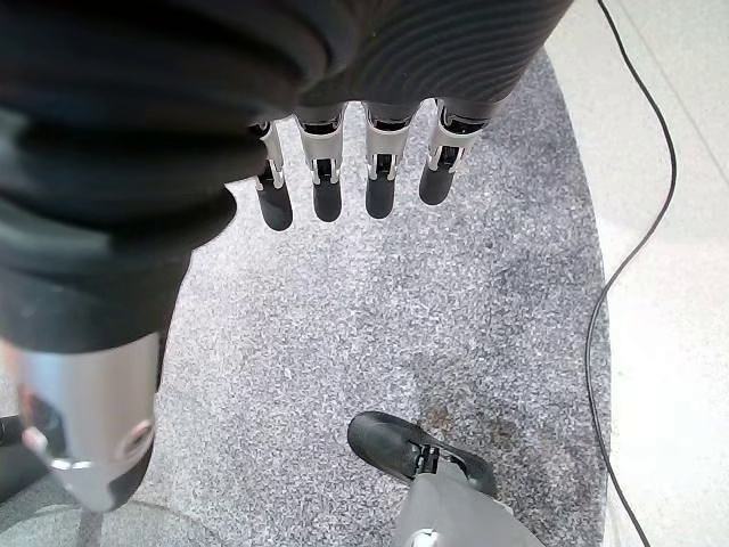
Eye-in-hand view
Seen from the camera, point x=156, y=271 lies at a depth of 6 cm.
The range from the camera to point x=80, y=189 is 4 cm.
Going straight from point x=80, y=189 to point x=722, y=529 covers 70 cm.
